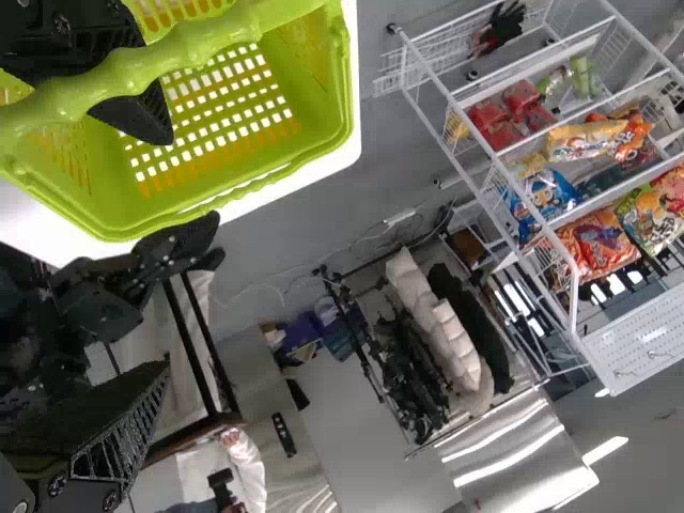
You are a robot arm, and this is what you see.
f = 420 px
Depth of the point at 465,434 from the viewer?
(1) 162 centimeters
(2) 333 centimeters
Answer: 2
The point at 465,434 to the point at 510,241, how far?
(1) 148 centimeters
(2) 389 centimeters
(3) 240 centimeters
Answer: 3
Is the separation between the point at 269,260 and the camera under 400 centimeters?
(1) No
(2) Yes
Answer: 2
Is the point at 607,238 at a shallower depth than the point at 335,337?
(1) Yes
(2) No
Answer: 1
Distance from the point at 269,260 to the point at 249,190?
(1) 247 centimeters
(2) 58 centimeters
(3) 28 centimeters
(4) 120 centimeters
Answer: 1
